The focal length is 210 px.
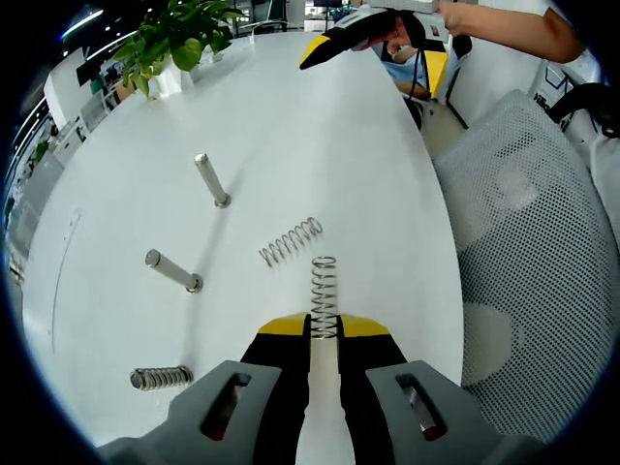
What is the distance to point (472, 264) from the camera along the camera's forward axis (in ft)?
0.562

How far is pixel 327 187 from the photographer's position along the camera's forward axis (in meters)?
0.196

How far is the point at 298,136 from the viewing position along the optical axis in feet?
0.778

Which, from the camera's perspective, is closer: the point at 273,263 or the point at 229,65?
the point at 273,263

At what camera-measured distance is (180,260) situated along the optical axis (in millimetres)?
150

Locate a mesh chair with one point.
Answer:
(528, 223)

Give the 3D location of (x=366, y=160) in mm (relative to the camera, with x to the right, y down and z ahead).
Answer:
(53, -75, 219)

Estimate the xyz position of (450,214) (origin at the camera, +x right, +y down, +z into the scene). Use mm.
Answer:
(153, -14, 205)

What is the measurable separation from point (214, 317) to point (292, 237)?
0.297ft

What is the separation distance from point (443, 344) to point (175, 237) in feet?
0.834

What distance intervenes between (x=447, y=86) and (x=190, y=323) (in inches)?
139.73

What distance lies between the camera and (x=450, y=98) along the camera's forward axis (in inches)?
83.49

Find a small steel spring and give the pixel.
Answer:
(322, 281)

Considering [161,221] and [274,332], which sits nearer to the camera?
[274,332]

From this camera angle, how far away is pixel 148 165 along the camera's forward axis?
21.4 cm

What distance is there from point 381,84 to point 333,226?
0.386 m

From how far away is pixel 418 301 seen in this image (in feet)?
0.468

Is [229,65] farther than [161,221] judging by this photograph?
Yes

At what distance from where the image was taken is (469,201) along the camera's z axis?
7.22 inches
